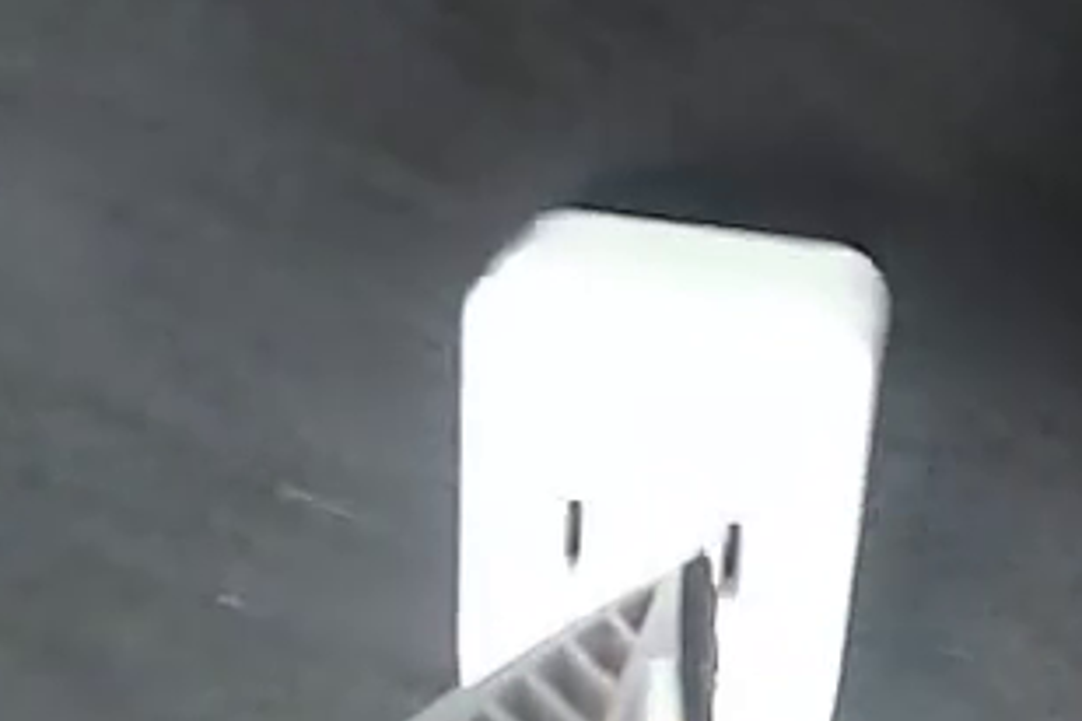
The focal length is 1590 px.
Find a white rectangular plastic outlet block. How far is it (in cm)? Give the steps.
Position in the image: (670, 379)
Endpoints: (460, 512), (856, 561)
Apparent span = √((856 - 460)² + (561 - 512)²) = 399 px
Physical span ≈ 3.2 cm
Depth = focal length · physical span / apparent span = 1590 · 3.2 / 399 = 12.8 cm
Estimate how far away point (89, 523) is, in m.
0.15
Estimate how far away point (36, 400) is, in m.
0.15
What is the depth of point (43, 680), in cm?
16.1
